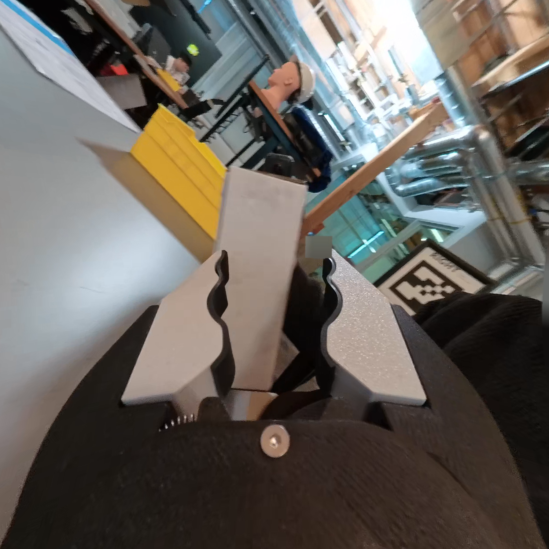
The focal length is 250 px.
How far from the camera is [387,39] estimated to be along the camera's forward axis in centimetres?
324.5

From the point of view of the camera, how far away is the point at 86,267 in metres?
0.205

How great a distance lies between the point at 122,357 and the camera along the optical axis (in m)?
0.072

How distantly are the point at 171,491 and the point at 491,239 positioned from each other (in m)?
3.762

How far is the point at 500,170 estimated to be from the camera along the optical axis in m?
2.070

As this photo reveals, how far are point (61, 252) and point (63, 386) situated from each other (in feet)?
0.359

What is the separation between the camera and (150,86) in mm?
3112

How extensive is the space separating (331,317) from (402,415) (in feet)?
0.117

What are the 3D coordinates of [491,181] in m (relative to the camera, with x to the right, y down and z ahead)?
(1.971, -0.839, 2.183)

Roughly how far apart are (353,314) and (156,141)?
50.4cm

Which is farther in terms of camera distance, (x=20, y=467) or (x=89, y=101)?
(x=89, y=101)

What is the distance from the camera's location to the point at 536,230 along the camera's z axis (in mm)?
2274

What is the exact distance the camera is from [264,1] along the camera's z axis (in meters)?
4.143

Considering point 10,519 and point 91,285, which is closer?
point 10,519

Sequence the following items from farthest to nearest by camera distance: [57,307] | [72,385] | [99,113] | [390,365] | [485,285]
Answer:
[485,285] > [99,113] > [57,307] > [72,385] > [390,365]

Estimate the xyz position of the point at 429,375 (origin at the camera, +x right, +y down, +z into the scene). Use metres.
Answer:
(0.043, 0.028, 0.066)

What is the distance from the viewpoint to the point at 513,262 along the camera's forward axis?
2.583 m
